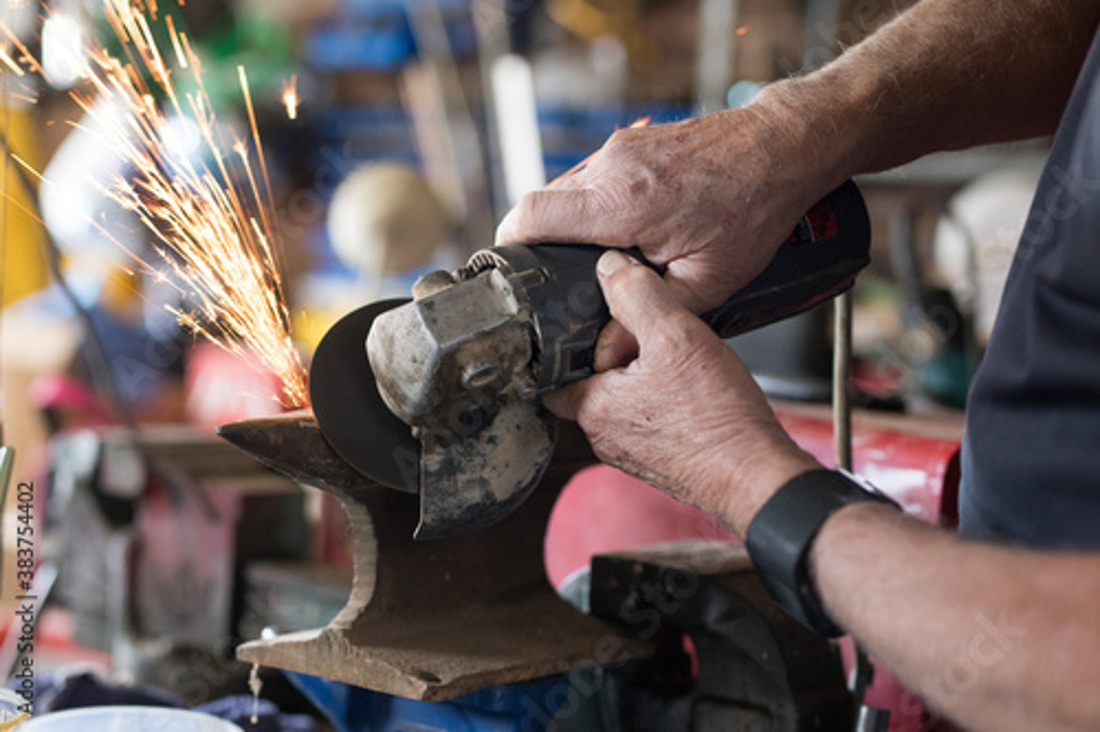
which is deeper the black wristband at pixel (797, 537) or the grinder handle at pixel (749, 308)
the grinder handle
How far does the angle grinder at pixel (518, 352) lie from the point of view of this shot?
916 mm
Does the angle grinder at pixel (518, 352) measure wider than 280 mm across?
no
Measure the width of the grinder handle at pixel (749, 308) from the image.
67 mm
The angle grinder at pixel (518, 352), length end to end?
307 mm
What depth would a depth sensor at the camera report for the grinding disc at pixel (361, 405)?
952 mm
Distance of the black wristband at pixel (797, 537) relative to the grinding disc at pixel (361, 405)?
257 mm
